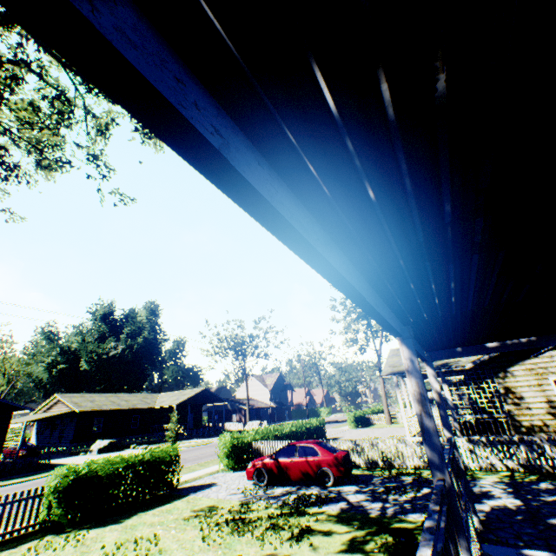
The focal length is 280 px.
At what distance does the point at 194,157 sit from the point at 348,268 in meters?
1.89

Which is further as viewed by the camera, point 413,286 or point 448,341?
point 448,341

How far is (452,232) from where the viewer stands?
2.46 metres

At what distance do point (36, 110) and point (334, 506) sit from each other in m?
20.2

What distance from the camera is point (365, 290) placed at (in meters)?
3.13

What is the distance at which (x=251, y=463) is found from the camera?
13.2m

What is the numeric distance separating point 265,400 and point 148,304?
35.0m

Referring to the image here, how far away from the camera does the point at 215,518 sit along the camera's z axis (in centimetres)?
928

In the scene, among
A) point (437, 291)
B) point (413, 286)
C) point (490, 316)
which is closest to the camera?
point (413, 286)

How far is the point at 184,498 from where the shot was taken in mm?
11758

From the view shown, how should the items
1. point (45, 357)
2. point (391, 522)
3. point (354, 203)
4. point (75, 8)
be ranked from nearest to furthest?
point (75, 8) < point (354, 203) < point (391, 522) < point (45, 357)

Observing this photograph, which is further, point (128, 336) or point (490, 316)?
point (128, 336)

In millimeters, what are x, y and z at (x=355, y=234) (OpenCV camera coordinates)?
(667, -369, 2385)

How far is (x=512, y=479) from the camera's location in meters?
10.9

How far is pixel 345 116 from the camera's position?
4.56 feet

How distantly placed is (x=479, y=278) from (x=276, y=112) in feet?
11.3

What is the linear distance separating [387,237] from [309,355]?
243 ft

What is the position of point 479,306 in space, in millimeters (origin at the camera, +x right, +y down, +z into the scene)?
(3392, 474, 4668)

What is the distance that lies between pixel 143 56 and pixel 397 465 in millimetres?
17618

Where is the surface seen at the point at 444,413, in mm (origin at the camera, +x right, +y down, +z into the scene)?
(4998, 4084, 8352)

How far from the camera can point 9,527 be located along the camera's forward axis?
959cm

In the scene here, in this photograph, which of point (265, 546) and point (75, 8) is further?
point (265, 546)

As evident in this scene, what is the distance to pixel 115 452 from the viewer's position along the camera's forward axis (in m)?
30.2
